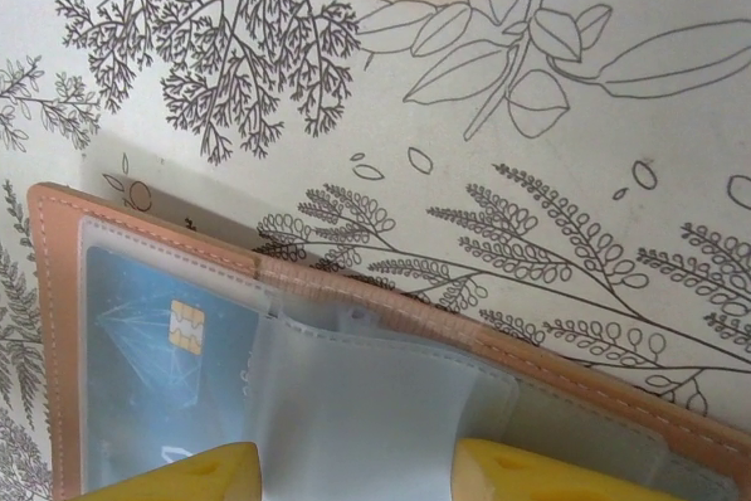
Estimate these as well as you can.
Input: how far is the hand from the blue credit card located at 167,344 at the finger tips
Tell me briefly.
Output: approx 4.9 centimetres
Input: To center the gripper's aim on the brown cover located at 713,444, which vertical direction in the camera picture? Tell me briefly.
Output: Up, in the image.
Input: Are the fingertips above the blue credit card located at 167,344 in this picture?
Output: No.
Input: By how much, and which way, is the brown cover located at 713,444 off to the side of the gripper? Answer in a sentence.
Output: My estimate is 5.5 centimetres to the right.
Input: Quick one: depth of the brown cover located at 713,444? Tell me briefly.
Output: 7.5 centimetres from the camera.
